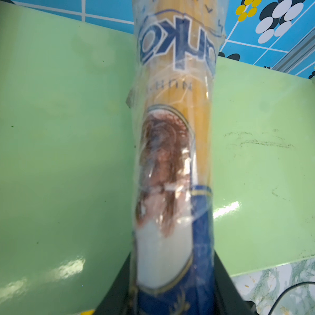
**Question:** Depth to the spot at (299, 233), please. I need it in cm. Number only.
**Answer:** 14.7

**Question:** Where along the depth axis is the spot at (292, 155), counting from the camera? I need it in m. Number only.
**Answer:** 0.174

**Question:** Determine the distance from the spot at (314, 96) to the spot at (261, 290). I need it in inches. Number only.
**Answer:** 16.4

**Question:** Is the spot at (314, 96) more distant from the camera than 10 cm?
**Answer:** yep

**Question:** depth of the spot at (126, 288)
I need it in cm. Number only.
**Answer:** 6.6

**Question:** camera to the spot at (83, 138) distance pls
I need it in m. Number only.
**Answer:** 0.122

